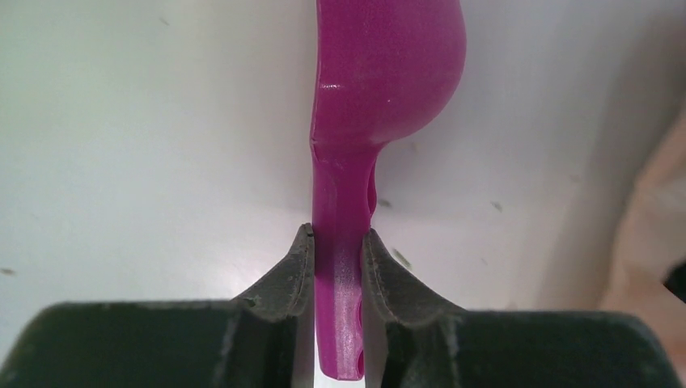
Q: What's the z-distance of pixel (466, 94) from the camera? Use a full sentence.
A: The range from the camera to pixel (466, 94) is 15.0 centimeters.
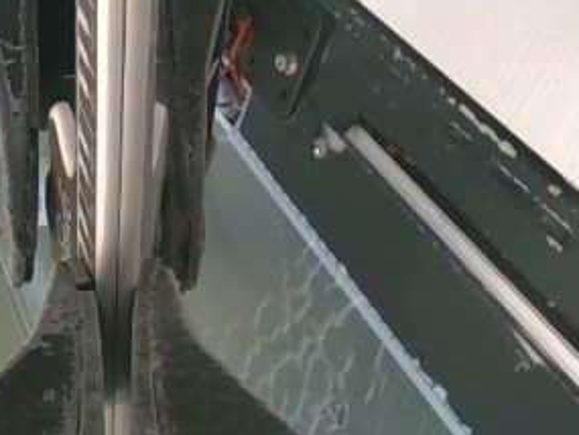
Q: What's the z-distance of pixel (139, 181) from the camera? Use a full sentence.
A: The range from the camera to pixel (139, 181) is 12.0 centimeters.
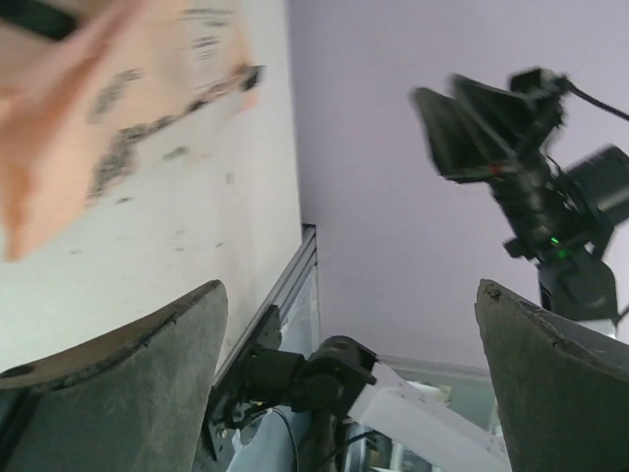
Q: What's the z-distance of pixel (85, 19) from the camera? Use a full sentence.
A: The range from the camera to pixel (85, 19) is 20.4 centimeters.
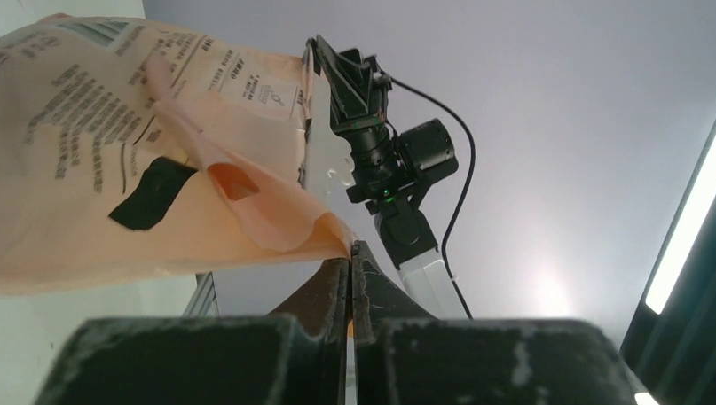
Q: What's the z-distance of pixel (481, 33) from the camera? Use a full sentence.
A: The range from the camera to pixel (481, 33) is 57.7 centimeters.
